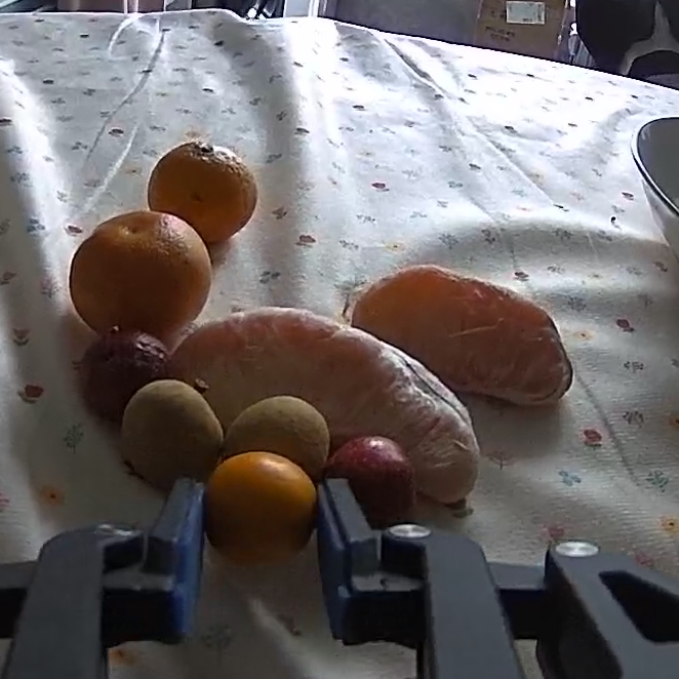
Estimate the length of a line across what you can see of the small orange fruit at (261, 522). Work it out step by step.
Actual size ~ 2.2 cm
Opposite edges: (261, 451), (261, 563)
Size in the image = 563 - 451 = 112 px
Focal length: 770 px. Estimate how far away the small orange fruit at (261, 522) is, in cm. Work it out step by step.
Depth = focal length * actual size / size in the image = 770 * 2.2 / 112 = 15.1 cm
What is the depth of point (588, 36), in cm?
115.4
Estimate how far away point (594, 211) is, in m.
0.342
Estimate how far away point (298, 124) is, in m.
0.357
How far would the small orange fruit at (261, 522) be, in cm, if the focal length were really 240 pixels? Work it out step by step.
Depth = focal length * actual size / size in the image = 240 * 2.2 / 112 = 4.7 cm
